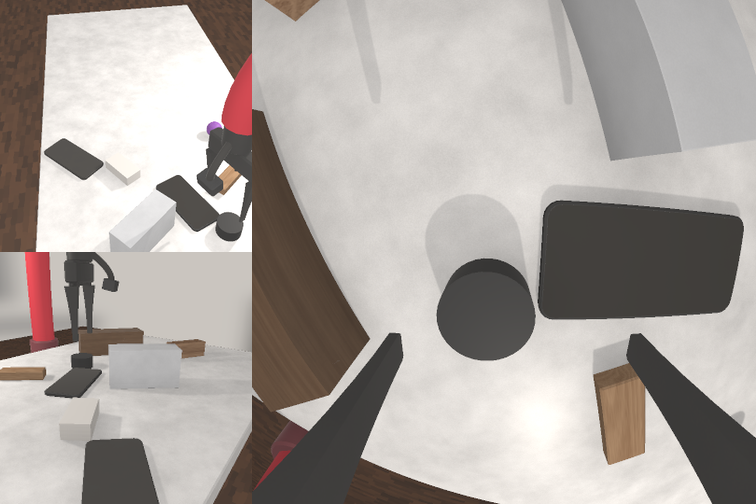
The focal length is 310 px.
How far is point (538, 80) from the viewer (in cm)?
16.5

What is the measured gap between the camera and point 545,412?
0.218 metres

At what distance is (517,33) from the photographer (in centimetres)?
15.7

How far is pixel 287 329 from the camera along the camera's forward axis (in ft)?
0.425

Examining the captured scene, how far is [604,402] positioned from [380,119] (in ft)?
0.781

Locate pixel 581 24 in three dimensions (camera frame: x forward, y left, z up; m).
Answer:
(0.141, -0.044, 0.130)

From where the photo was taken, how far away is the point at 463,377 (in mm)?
208

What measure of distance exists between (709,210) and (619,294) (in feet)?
0.297

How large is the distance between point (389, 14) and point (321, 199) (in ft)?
0.429

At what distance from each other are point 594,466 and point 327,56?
0.399 metres

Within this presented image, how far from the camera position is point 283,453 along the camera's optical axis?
0.674 feet

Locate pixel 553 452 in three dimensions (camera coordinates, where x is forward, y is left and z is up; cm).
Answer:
(22.9, -4.3, -17.4)

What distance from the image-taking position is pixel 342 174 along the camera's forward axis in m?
0.174

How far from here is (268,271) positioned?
13.1 cm

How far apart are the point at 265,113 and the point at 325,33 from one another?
7.1 centimetres

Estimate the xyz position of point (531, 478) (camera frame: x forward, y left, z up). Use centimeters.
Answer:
(23.8, -2.6, -21.3)

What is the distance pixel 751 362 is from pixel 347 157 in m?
0.377

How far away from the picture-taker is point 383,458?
0.231 meters
